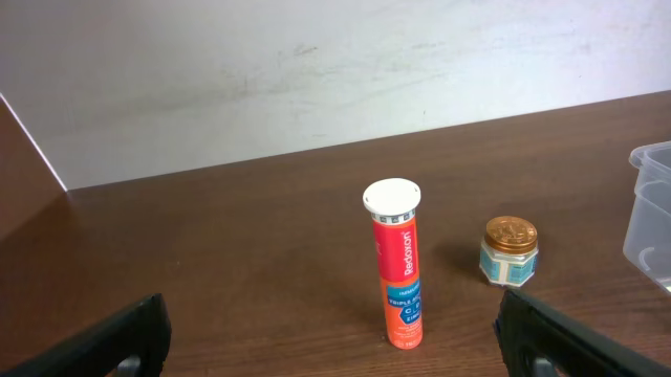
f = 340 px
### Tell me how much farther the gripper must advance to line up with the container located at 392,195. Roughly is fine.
approx. 108 mm

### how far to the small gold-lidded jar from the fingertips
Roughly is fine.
approx. 225 mm

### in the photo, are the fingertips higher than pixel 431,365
yes

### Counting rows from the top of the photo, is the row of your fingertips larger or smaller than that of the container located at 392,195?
larger

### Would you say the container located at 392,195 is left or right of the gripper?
right

